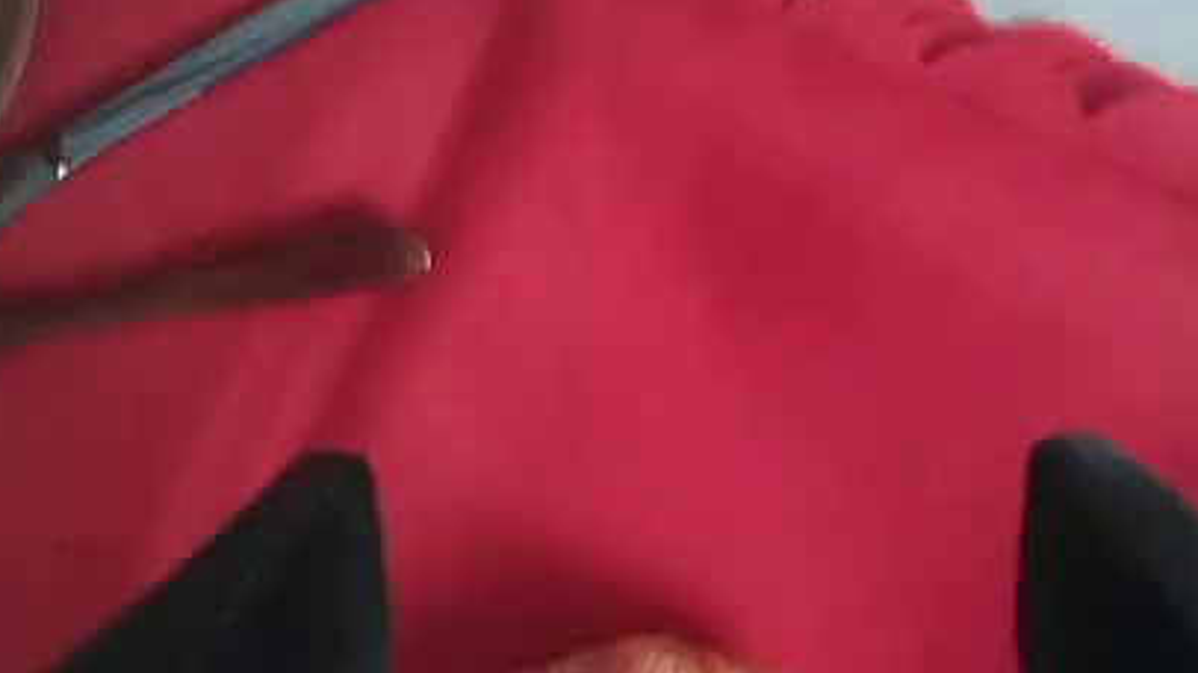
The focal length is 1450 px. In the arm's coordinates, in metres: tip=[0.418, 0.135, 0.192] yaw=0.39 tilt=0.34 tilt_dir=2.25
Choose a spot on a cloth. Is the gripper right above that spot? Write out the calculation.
Cloth: at (780, 264)
Spot straight below the gripper: (762, 272)
Offset right in the picture: about 0.004 m
Offset up in the picture: about 0.002 m
Picture right, in the arm's axes = (cos(yaw), sin(yaw)) = (cos(0.39), sin(0.39)) = (0.925, 0.380)
Picture up, in the arm's axes = (-sin(yaw), cos(yaw)) = (-0.380, 0.925)
Move = offset right * picture right + offset up * picture up = 0.004 * (0.925, 0.380) + 0.002 * (-0.380, 0.925) = (0.003, 0.003) m
Target = tip + move = (0.418, 0.135) + (0.003, 0.003) = (0.421, 0.138) m
Distance to move = sqrt(0.003^2 + 0.003^2) = 0.004 m
Lined up (within 0.02 m)? 0.004 < 0.02, so yes
